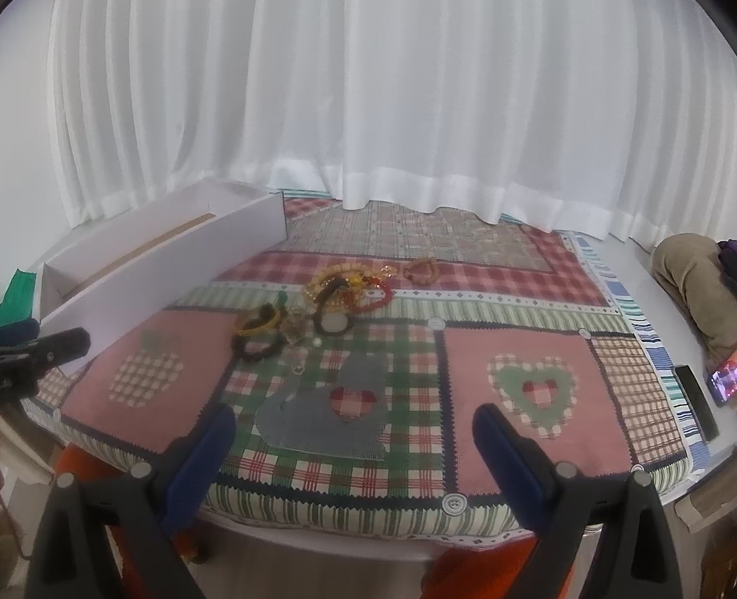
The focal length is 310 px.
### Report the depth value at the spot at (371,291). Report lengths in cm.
45.1 centimeters.

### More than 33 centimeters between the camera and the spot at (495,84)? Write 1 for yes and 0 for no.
1

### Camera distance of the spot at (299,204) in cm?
72.6 centimeters.

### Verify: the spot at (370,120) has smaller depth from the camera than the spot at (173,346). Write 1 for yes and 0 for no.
0

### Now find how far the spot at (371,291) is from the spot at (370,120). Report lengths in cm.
41.6 centimeters.

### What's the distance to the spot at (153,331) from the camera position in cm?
36.7 centimeters.

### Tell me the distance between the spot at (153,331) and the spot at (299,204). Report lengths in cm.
47.8 centimeters.

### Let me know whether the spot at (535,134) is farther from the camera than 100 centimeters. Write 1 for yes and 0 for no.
0

